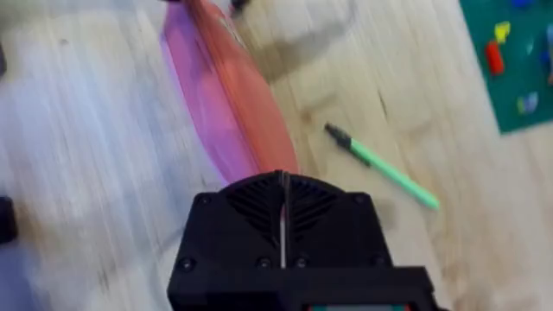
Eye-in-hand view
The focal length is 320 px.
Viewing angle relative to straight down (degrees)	3°
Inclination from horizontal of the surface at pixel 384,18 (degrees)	0°
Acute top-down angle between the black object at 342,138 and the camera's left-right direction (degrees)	39°
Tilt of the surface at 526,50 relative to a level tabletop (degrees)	3°
